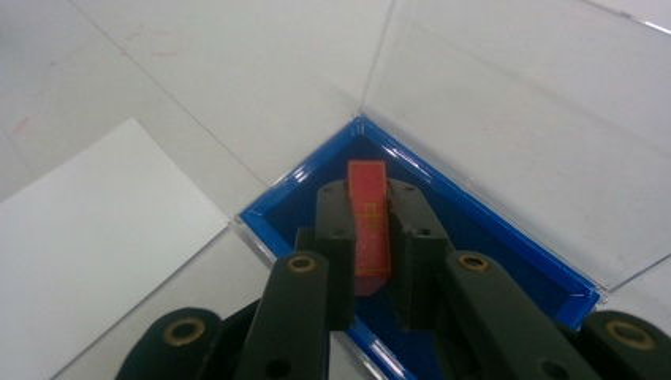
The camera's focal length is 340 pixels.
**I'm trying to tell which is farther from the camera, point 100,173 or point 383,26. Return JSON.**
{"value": "point 383,26"}

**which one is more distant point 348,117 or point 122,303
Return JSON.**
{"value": "point 348,117"}

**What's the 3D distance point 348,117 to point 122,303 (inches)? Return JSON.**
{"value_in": 6.0}

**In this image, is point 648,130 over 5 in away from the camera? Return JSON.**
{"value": true}

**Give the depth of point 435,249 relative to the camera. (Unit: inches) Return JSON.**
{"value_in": 3.0}

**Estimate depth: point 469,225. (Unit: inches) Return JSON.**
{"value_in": 6.0}

